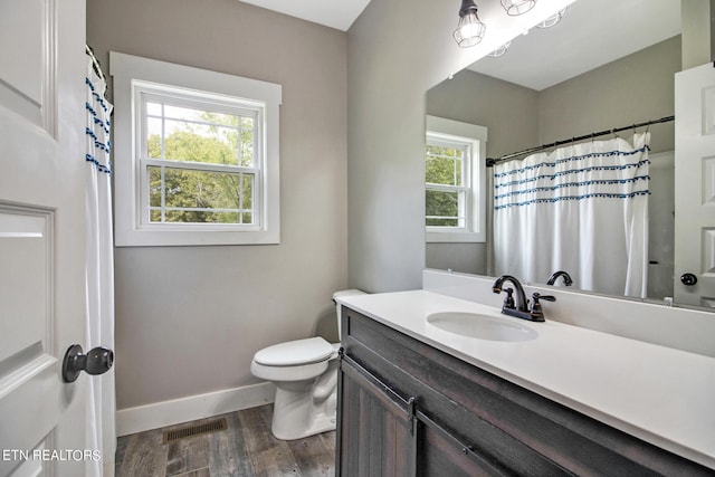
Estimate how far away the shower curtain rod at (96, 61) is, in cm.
144.7
